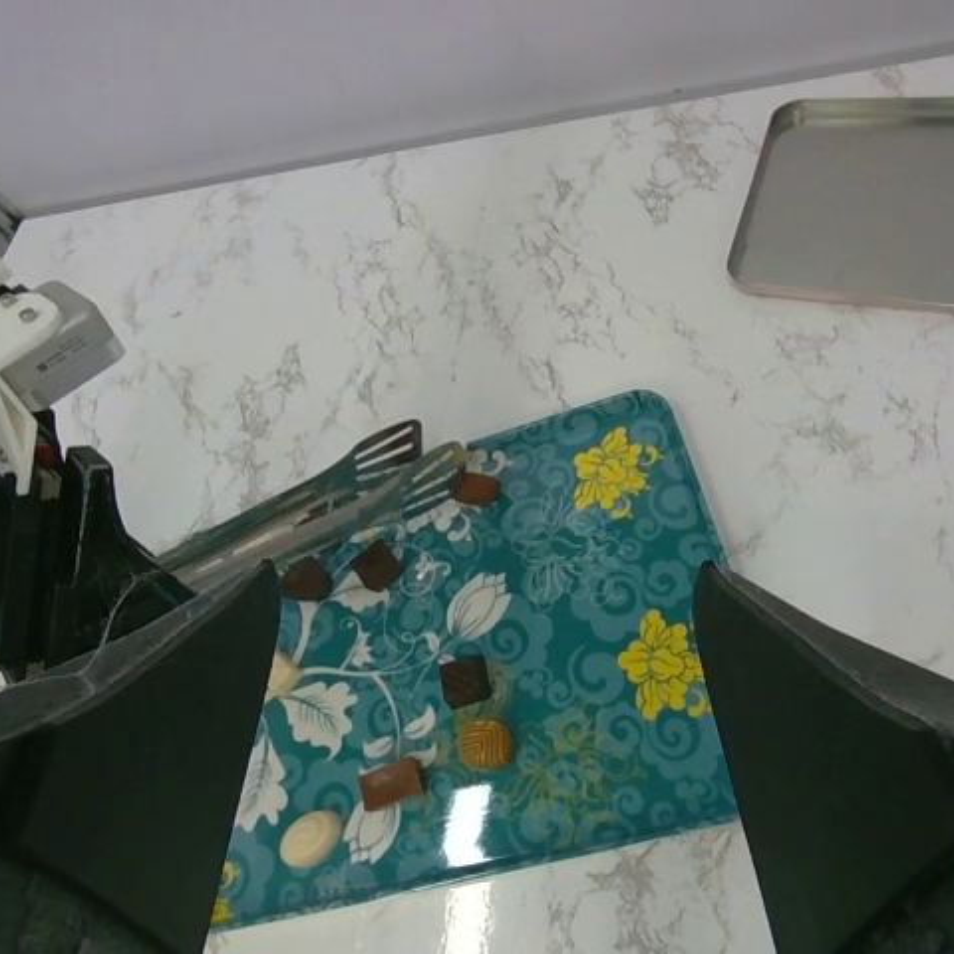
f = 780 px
- the chocolate at (390,784) depth estimate: 0.438 m.
- the chocolate at (390,784) offset left or right of the gripper: 0.055 m to the left.
- jaw tips to the teal flowered tray at (563,581) forward along the approach axis: 0.182 m.
